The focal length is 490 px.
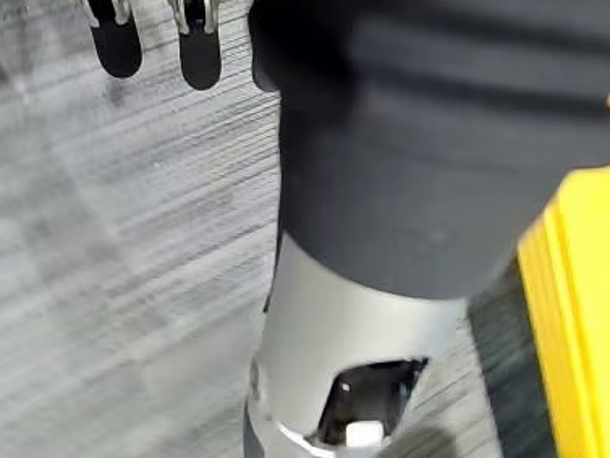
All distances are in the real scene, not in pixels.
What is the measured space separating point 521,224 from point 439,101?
0.04 m

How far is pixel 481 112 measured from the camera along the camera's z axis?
0.222 ft

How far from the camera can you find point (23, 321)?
21.30 inches

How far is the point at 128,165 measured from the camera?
54.9cm

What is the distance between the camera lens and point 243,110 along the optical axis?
590 mm

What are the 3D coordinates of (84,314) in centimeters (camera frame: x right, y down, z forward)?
(-26.0, 10.1, 56.4)

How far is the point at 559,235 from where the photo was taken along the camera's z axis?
49.5 centimetres

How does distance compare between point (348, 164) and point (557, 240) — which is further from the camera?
point (557, 240)

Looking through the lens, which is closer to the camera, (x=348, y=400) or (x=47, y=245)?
(x=348, y=400)

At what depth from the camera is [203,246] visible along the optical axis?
60.0cm

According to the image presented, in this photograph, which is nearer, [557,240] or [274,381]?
[274,381]

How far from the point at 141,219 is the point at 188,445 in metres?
0.30

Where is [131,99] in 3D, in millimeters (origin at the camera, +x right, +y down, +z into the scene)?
(-198, -149, 537)

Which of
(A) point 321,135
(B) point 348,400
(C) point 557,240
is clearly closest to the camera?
(A) point 321,135

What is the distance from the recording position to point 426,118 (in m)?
0.07

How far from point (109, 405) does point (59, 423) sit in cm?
6.0

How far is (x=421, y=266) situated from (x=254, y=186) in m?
0.53

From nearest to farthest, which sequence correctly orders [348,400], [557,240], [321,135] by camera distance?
[321,135] < [348,400] < [557,240]

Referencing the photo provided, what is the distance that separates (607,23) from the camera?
0.06 m

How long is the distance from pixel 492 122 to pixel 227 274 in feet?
1.87

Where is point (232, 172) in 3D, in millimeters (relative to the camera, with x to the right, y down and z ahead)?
(-91, -71, 598)

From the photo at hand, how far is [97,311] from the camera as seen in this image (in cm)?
56.9

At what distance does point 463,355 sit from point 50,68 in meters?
0.69
